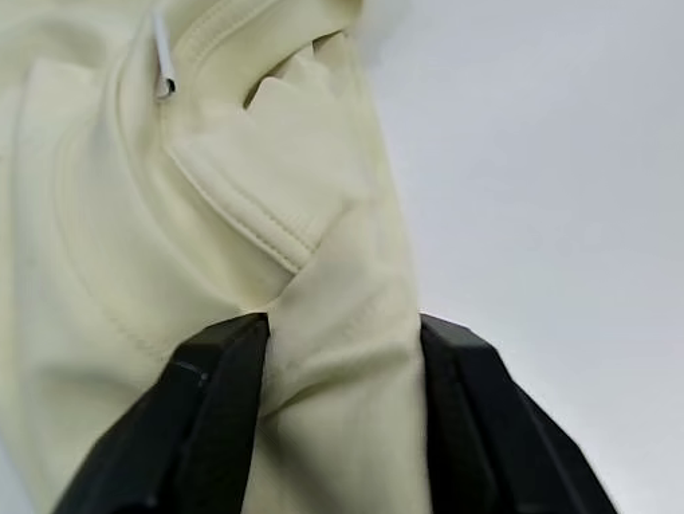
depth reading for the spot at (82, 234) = 101 mm
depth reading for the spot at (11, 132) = 131 mm
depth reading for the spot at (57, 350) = 89 mm
